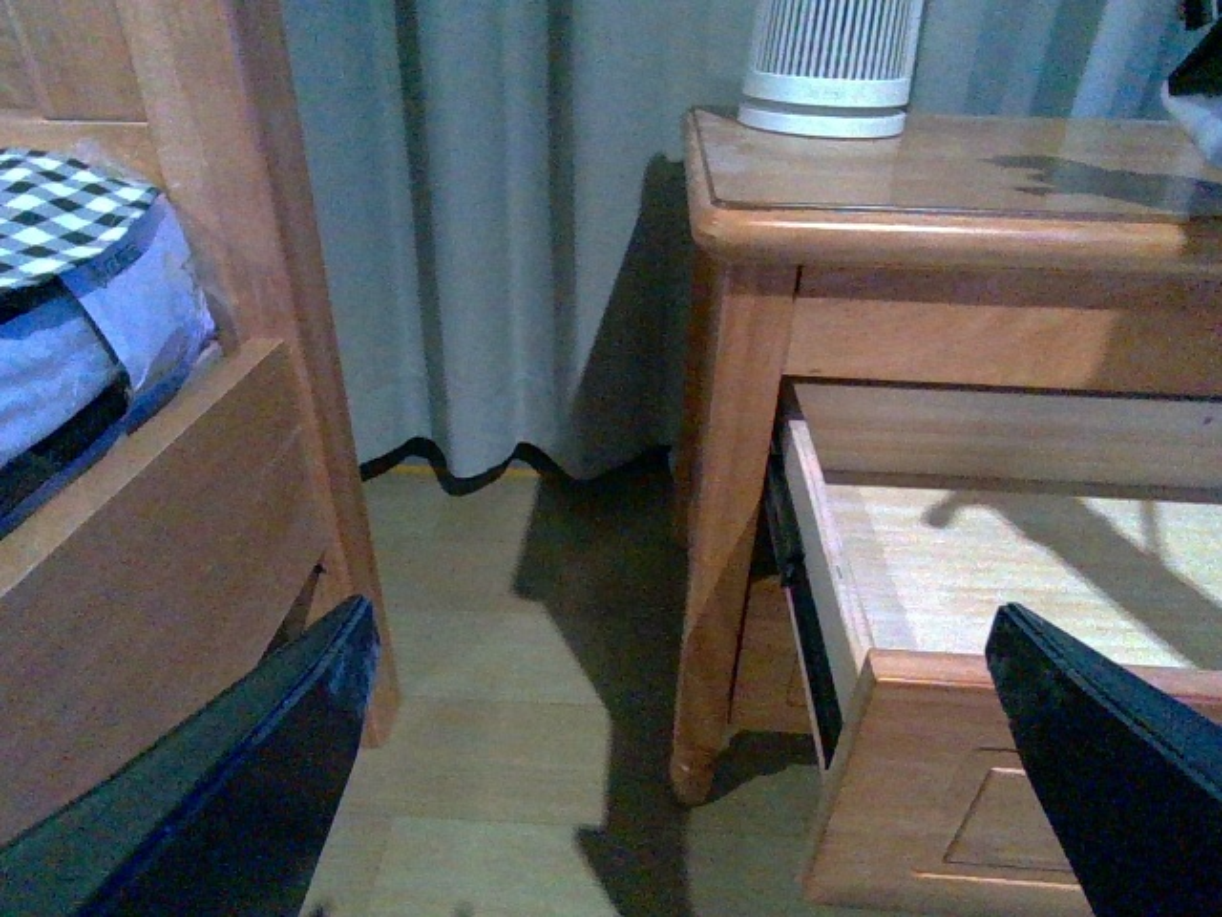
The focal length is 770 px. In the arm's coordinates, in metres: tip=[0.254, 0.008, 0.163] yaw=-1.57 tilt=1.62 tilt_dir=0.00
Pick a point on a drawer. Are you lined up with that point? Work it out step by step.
Drawer: pixel (841, 612)
Where the gripper would land if it went straight down: below the image
Gap right in the image ≈ 0.076 m
Gap up in the image ≈ 0.134 m
Image right, in the arm's axes = (cos(yaw), sin(yaw)) = (cos(-1.57), sin(-1.57)) = (0.001, -1.000)
Image up, in the arm's axes = (-sin(yaw), cos(yaw)) = (1.000, 0.001)
Move = gap right × image right + gap up × image up = 0.076 × (0.001, -1.000) + 0.134 × (1.000, 0.001) = (0.134, -0.076) m
Target = tip + move = (0.254, 0.008) + (0.134, -0.076) = (0.388, -0.068) m
Distance to move = √(0.134² + (-0.076)²) = 0.154 m
Lined up (within 0.02 m)? 0.154 ≥ 0.02, so no
